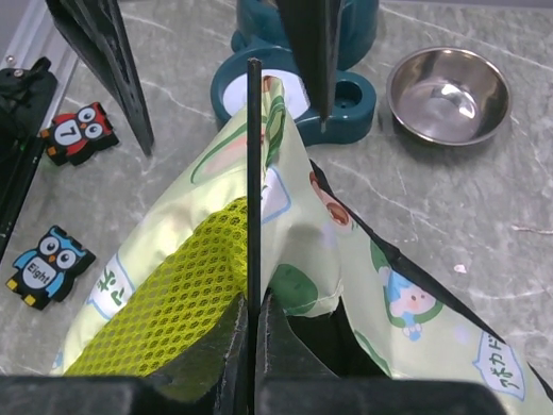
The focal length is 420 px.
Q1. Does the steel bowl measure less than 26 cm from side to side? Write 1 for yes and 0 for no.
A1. 1

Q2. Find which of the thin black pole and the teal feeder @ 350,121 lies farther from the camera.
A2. That would be the teal feeder.

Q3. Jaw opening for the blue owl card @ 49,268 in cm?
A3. 6.9 cm or so.

